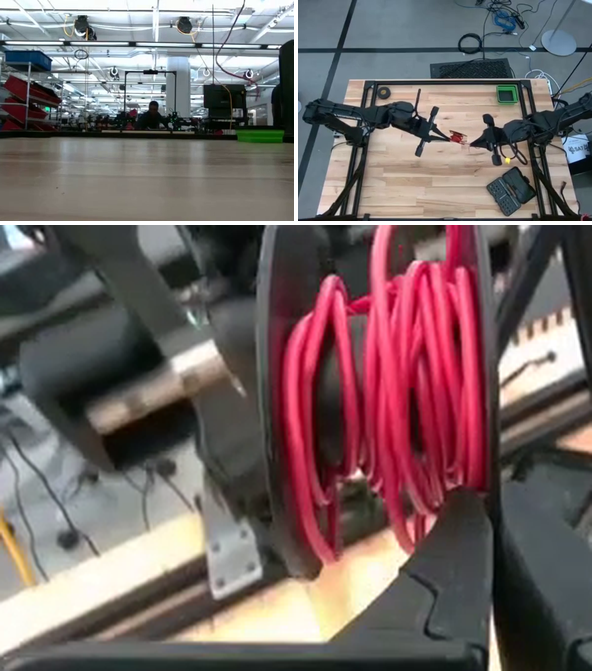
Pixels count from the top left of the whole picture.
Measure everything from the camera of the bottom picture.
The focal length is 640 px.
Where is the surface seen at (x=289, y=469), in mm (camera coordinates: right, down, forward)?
(-1, 4, 115)

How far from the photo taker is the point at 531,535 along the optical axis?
7.9 cm

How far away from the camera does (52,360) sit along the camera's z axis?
21.0cm

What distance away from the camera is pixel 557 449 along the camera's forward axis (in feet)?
1.995

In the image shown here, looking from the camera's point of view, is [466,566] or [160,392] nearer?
[466,566]

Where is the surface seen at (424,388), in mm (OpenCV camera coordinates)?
(23, -10, 111)

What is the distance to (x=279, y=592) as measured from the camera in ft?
2.090

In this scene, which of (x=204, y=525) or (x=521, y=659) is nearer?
(x=521, y=659)

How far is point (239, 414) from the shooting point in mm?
557

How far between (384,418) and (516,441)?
1.853 ft

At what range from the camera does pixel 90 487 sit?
2.713m

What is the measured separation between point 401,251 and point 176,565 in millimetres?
572

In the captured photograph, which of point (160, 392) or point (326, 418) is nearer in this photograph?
point (326, 418)

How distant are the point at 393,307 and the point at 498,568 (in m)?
0.051

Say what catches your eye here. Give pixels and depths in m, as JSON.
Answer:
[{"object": "reel", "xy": [381, 378], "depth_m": 0.113}]

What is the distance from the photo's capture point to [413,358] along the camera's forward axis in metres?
0.111

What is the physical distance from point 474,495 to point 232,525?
62.2 cm

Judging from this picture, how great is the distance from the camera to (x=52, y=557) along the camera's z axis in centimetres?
240.6
